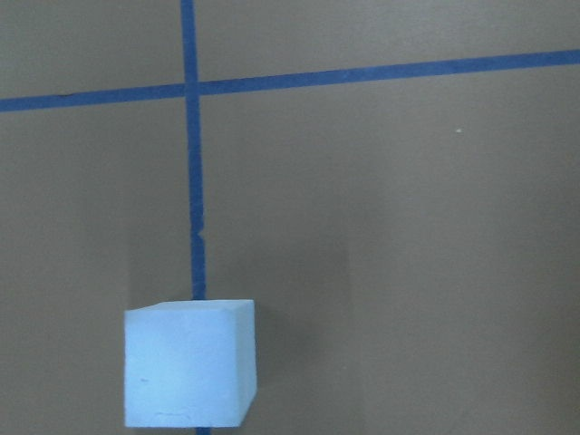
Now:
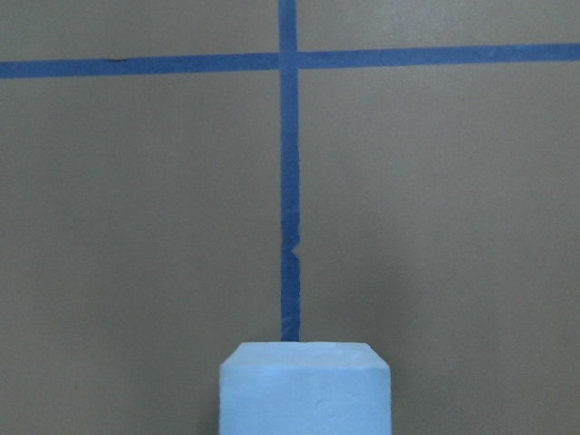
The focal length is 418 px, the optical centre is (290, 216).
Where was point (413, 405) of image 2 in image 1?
[286, 341]
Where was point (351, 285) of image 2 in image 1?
[241, 256]
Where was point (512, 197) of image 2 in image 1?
[360, 186]
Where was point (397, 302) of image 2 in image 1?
[274, 268]
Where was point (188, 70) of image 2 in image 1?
[117, 100]
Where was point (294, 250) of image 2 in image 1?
[199, 233]
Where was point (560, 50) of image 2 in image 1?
[399, 69]
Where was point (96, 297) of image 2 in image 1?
[59, 273]
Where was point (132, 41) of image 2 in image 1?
[76, 80]
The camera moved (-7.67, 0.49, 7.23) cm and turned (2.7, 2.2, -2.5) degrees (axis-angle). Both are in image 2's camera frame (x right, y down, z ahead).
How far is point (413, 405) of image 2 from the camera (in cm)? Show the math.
In image 1: (286, 341)
Lens distortion: small
Corrected for the turn = (286, 341) rotated by (-2.7, -2.2, 2.5) degrees = (264, 362)
Parallax in x = 264 - 413 = -149 px
Pixels from centre = 264 - 290 = -26 px
Depth = (focal length * move right - pixels from centre * move ahead) / parallax = (418 * (-7.67) - (-26) * 7.23) / (-149) = (-3206.06 - (-187.98)) / (-149) = -3018.08 / (-149) = 20.3 cm
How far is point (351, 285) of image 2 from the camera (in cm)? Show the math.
In image 1: (241, 256)
Lens distortion: small
Corrected for the turn = (241, 256) rotated by (-2.7, -2.2, 2.5) degrees = (222, 274)
Parallax in x = 222 - 351 = -129 px
Pixels from centre = 222 - 290 = -68 px
Depth = (focal length * move right - pixels from centre * move ahead) / parallax = (418 * (-7.67) - (-68) * 7.23) / (-129) = (-3206.06 - (-491.64)) / (-129) = -2714.42 / (-129) = 21.0 cm
